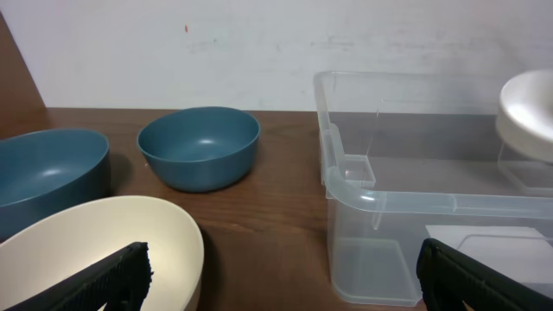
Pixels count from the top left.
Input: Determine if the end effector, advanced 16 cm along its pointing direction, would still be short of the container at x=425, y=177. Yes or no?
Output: Yes.
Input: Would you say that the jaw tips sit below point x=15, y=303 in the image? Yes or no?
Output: No.
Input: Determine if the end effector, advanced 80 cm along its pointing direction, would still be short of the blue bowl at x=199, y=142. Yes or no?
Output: No.
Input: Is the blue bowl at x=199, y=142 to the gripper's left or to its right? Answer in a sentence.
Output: Relative to my fingers, the blue bowl at x=199, y=142 is on my left.
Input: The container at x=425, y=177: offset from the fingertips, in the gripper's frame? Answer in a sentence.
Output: Move 20.9 cm to the right, 13.0 cm down and 27.3 cm forward.
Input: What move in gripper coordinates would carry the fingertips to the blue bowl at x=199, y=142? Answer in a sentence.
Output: Move 13.3 cm to the left, 11.3 cm down and 36.0 cm forward.
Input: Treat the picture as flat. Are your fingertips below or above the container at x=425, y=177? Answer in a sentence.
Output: In the picture, the fingertips are below the container at x=425, y=177.
